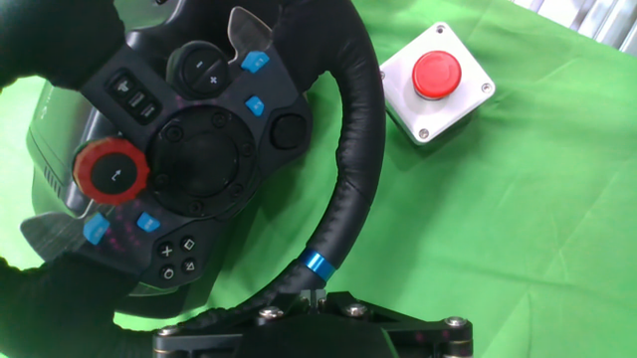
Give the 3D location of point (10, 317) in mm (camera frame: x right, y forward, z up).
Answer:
(-147, 212, -68)

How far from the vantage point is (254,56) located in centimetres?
27.0

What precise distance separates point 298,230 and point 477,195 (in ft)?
0.554

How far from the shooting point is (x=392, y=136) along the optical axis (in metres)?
0.422

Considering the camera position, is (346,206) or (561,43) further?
(561,43)

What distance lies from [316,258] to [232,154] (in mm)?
108

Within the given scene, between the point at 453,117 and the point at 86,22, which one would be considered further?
the point at 453,117

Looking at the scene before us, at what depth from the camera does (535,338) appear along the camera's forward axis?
15.82 inches

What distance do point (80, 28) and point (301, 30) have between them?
4.80 inches

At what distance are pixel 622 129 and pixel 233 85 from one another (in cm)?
34.2

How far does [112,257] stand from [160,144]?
0.221 ft

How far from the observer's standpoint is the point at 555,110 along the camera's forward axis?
0.403m

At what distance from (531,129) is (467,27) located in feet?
0.360

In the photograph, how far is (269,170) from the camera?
12.14 inches

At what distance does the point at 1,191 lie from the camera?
45.9cm

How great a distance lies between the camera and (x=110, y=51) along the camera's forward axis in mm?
221

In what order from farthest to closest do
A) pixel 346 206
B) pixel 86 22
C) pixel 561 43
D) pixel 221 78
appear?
1. pixel 561 43
2. pixel 346 206
3. pixel 221 78
4. pixel 86 22

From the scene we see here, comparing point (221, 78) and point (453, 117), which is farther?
point (453, 117)

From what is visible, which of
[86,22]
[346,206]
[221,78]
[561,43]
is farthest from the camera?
[561,43]

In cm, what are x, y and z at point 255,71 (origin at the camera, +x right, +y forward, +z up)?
(-4.0, 27.5, 6.3)

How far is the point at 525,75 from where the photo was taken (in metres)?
0.407

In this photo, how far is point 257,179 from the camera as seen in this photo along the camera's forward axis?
303 mm

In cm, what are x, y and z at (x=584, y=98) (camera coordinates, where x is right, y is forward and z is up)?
(23.3, 40.1, 6.7)
